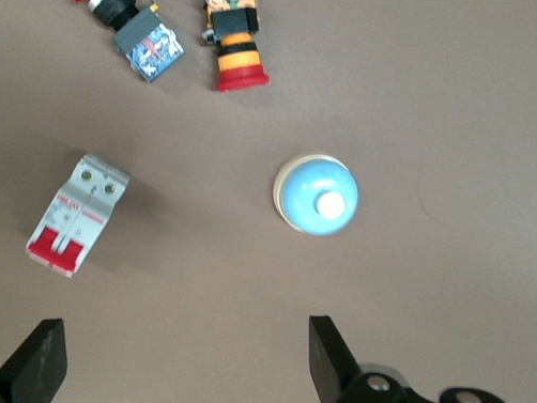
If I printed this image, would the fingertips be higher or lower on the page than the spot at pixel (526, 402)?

higher

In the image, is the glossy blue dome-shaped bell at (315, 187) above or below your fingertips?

above

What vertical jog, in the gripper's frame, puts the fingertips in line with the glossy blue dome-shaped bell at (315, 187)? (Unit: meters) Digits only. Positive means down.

-0.033

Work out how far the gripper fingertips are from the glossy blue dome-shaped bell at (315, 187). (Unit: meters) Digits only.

0.171

